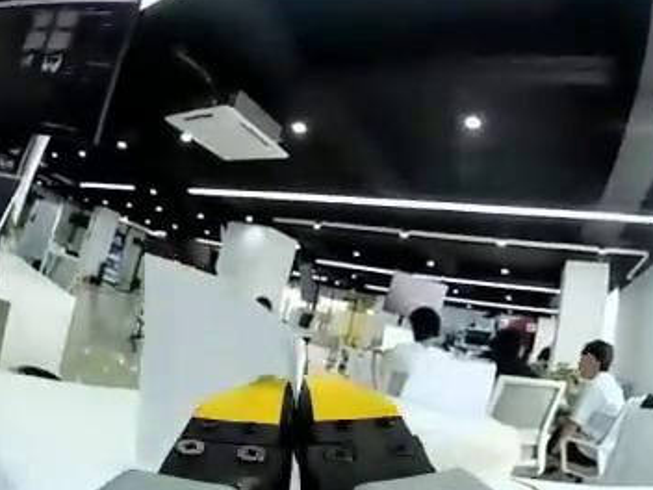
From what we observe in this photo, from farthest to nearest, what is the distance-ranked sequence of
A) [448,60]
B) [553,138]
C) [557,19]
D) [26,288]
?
[553,138]
[448,60]
[557,19]
[26,288]

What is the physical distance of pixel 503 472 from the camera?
1.795 feet

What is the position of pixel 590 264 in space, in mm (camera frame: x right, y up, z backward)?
(3842, -389, -4736)

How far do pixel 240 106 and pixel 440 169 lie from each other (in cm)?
212.0

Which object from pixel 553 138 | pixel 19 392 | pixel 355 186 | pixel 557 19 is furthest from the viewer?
pixel 355 186

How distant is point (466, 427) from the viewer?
69.1cm

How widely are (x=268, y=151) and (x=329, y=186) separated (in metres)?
1.34

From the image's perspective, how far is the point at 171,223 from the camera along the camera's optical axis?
496.9 cm

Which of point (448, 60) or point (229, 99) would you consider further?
point (229, 99)

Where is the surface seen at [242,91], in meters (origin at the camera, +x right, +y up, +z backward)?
(-0.714, 1.303, -3.099)

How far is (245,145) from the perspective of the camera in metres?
3.56

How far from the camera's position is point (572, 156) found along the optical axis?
3127mm

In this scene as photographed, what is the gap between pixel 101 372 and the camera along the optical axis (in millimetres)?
3054

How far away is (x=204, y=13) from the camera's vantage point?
2.35 metres

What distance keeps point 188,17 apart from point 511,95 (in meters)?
2.53

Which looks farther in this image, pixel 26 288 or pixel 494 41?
pixel 494 41

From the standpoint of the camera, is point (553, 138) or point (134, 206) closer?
point (553, 138)

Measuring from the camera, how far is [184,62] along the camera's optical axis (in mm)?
2883

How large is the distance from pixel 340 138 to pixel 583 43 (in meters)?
2.41

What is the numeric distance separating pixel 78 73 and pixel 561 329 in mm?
5780

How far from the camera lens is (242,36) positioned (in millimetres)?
2561

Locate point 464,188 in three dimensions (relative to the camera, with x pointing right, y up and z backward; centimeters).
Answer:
(154.6, 60.0, -413.3)

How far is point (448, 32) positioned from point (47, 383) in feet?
8.80
